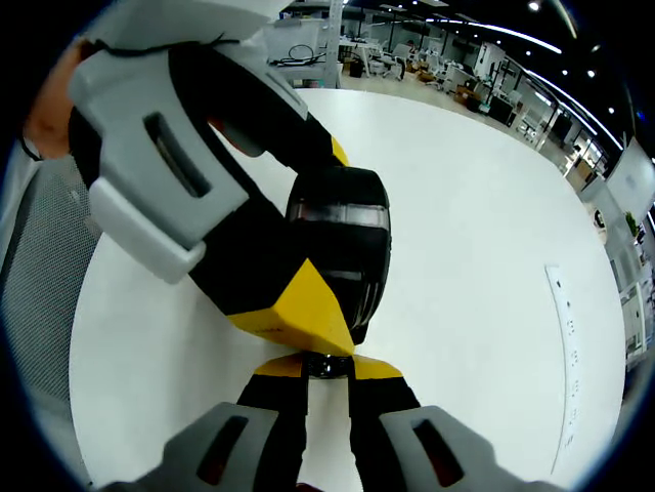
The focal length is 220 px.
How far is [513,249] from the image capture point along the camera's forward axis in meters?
0.180

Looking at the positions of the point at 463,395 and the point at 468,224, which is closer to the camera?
the point at 463,395

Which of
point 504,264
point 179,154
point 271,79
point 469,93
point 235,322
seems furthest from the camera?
point 469,93

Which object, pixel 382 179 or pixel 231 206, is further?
pixel 382 179

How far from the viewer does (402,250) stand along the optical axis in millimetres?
168

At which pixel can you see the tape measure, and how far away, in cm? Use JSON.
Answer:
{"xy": [344, 241], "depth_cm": 7.6}

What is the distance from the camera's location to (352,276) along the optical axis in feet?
0.248

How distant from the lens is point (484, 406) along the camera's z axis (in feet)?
0.333

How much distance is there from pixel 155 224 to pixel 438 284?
17.3 centimetres

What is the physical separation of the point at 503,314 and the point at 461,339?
5.7cm

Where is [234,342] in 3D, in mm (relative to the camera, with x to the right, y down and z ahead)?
(-63, 59, 123)

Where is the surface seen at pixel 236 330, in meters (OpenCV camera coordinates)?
(-0.063, 0.051, 0.128)

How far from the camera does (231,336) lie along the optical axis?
12.5 centimetres

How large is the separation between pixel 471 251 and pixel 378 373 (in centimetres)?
15.5

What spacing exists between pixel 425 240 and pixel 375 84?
385.2 cm

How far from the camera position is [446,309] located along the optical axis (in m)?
0.144

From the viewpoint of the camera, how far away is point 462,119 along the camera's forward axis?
38.3 centimetres

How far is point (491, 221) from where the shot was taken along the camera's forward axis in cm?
19.8
